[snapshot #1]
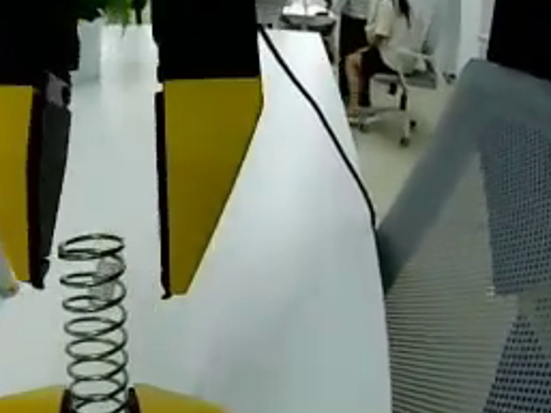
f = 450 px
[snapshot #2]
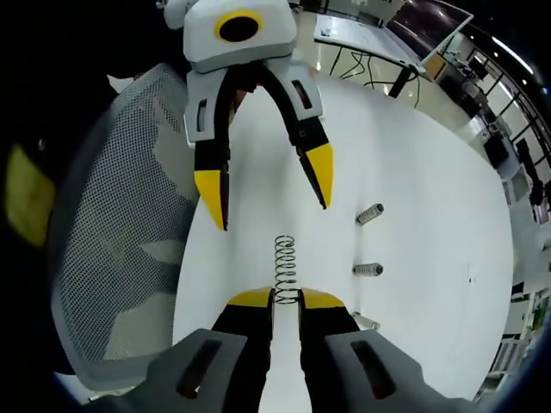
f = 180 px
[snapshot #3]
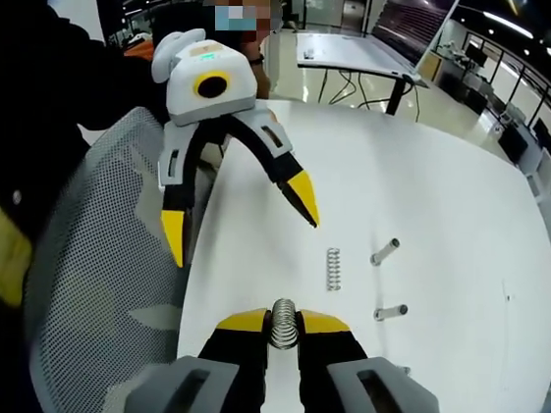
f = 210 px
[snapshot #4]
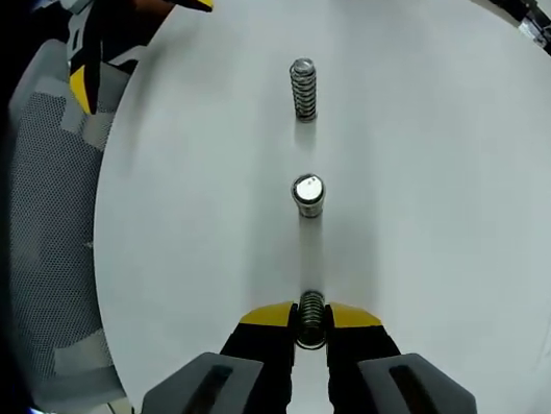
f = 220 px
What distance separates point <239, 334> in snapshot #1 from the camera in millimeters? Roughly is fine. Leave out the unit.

264

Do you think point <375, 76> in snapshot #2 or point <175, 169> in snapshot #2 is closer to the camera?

point <175, 169> in snapshot #2

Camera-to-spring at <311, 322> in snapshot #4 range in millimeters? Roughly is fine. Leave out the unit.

99

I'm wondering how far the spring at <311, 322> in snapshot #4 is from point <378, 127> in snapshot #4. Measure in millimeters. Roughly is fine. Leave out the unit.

146

